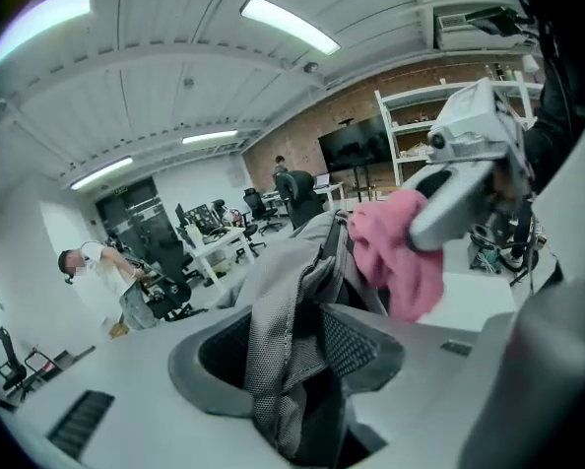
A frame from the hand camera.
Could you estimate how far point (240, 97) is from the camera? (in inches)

Looks like 86.4 inches.

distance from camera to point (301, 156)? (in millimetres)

I'd say 3558 millimetres.

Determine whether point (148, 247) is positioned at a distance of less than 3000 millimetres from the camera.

yes

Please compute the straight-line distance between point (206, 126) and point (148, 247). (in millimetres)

Roughly 2856 millimetres.

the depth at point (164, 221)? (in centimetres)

363.0 centimetres.

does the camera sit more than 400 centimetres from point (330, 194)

no

